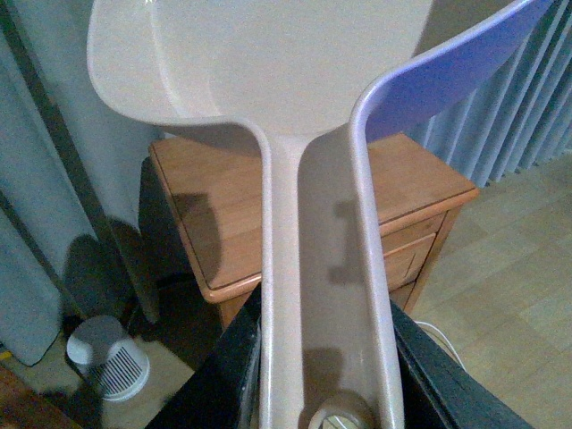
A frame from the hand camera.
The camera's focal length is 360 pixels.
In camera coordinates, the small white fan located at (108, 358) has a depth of 30.3 inches.
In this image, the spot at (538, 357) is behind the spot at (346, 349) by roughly 32.4 inches.
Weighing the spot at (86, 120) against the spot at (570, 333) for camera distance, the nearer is the spot at (86, 120).
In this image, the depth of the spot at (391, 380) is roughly 2.6 inches.
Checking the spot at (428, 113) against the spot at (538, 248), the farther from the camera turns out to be the spot at (538, 248).
